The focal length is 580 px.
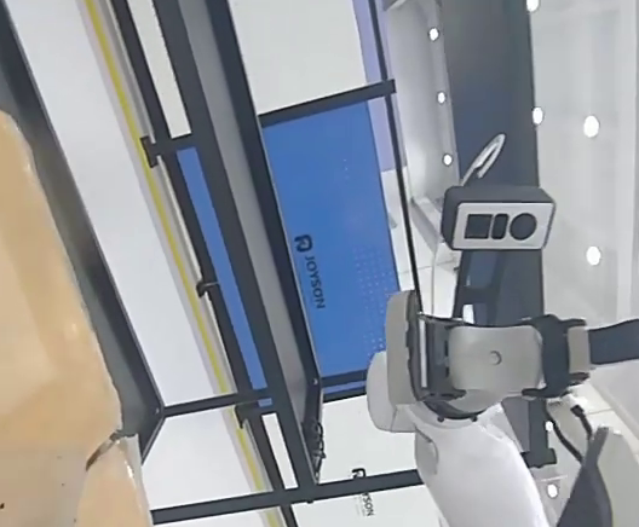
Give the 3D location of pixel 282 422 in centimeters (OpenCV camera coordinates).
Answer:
(-5.1, 21.4, 77.2)

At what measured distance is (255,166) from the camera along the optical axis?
1007 millimetres

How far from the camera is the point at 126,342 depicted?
1.16 m

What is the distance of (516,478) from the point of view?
0.46m

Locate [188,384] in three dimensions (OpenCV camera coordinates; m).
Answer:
(-0.623, 0.563, 2.696)

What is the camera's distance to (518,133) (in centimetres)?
68.4

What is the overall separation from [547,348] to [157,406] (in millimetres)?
1018

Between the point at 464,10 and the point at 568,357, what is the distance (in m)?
0.58

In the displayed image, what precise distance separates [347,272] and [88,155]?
1.33m

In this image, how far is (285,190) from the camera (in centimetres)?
294.7

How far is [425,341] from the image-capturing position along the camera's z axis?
336 mm

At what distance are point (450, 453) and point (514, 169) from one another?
14.83 inches

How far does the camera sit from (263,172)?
1.02m

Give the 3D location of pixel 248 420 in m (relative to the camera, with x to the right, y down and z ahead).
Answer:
(-0.404, 0.873, 3.203)

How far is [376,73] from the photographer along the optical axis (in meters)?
2.86

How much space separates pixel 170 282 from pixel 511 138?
2.31m

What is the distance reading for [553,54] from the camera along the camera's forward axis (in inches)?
217.23
